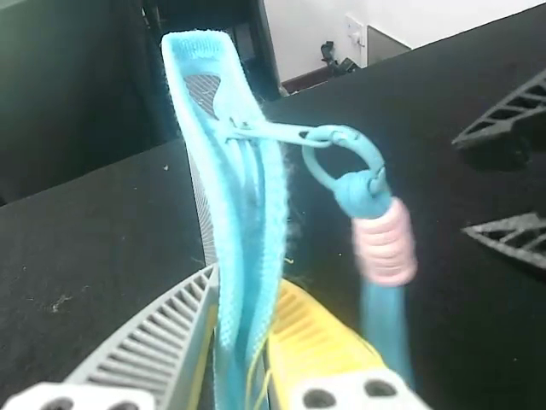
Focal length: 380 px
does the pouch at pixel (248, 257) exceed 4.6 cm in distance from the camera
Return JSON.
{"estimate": true}

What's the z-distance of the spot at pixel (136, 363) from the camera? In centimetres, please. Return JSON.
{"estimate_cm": 7.9}

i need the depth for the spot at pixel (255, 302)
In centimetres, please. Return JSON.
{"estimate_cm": 9.9}

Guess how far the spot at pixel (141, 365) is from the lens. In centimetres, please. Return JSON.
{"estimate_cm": 7.9}

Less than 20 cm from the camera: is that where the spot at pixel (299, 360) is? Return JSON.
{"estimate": true}

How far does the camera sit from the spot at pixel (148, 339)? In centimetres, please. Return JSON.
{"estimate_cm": 8.6}

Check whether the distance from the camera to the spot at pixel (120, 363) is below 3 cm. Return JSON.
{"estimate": false}

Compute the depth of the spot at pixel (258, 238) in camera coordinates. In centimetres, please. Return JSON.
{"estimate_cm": 10.5}

